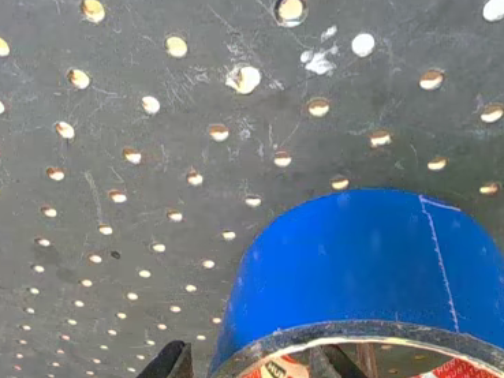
Input: How far to the side of the end effector does the tape roll near x=376, y=268 lie?
Output: 2.8 centimetres to the right
Input: Along the gripper's pointing direction, how far is the fingertip plane from the tape roll near x=376, y=268?
Output: 1.1 centimetres
Input: wrist camera vertical offset from the gripper axis to the tape roll near x=376, y=268
Output: 1.4 centimetres up
